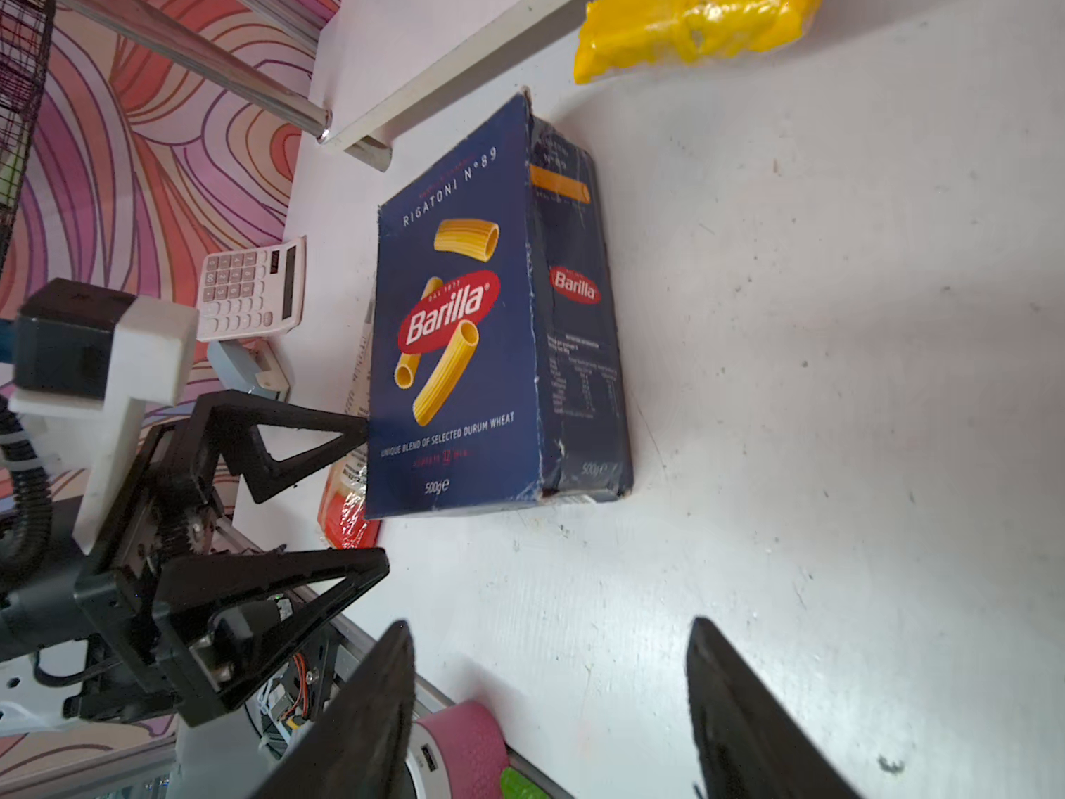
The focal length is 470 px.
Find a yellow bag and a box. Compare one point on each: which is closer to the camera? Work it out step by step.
Yellow bag: at (674, 12), depth ≈ 16.2 cm
Box: at (495, 352), depth ≈ 22.4 cm
Depths: 16.2 < 22.4
Answer: yellow bag
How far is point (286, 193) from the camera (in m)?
0.755
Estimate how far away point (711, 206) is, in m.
0.238
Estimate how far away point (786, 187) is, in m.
0.214
